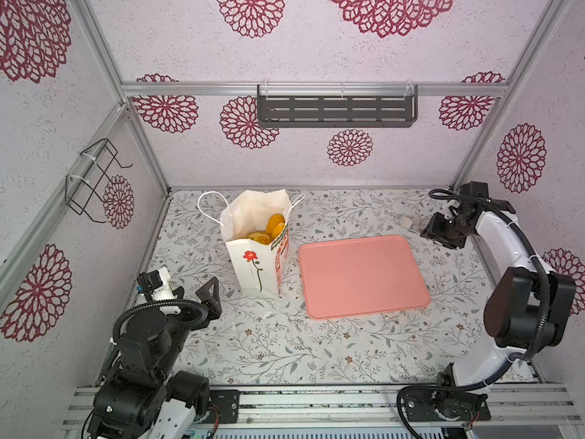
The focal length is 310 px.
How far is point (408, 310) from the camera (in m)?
0.92
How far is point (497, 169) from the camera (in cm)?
104.4
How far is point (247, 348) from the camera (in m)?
0.85
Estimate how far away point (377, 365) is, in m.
0.82
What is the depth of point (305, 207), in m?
1.18
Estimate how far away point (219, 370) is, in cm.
81.7
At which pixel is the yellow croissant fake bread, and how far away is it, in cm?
(275, 219), 95.3 cm
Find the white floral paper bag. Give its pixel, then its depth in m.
(259, 267), 0.836 m
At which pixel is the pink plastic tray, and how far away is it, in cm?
(352, 270), 99.6 cm
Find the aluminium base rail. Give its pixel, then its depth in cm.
(373, 406), 77.2 cm
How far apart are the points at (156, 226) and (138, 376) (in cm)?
79.2
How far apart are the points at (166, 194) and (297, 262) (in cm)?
63.6
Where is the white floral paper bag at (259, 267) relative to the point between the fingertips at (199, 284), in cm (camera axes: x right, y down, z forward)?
11.1, -1.0, 16.1
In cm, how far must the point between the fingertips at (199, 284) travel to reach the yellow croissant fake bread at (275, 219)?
34.4
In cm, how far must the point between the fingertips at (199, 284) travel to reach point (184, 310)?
10.6
